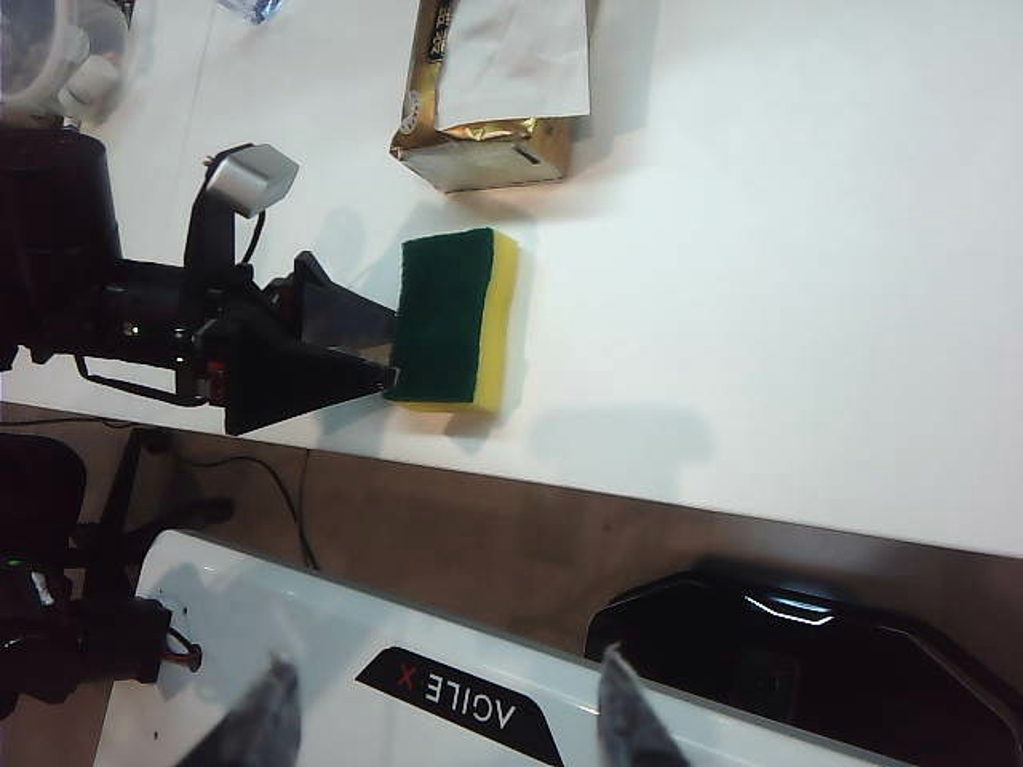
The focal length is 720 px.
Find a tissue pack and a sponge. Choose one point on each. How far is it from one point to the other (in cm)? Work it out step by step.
Tissue pack: at (520, 151), depth ≈ 39.9 cm
Sponge: at (456, 275), depth ≈ 42.3 cm
Offset in the image plane ≈ 7.5 cm
Depth offset = 42.3 − 39.9 = 2.4 cm
Distance = √(offset in the image plane² + depth offset²) = √(7.5² + 2.4²) = 7.9 cm
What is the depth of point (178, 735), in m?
0.54
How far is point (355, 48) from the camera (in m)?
0.57
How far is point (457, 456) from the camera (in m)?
0.43
